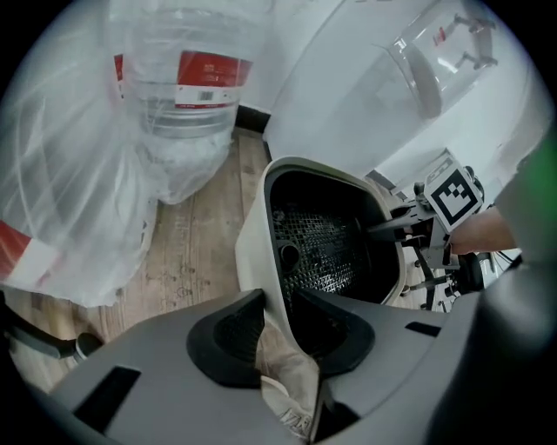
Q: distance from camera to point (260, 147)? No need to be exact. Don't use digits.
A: Sixteen inches.
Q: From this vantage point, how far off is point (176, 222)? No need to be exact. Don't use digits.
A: Nine inches.
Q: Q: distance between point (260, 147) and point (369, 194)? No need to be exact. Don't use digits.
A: Fourteen inches.
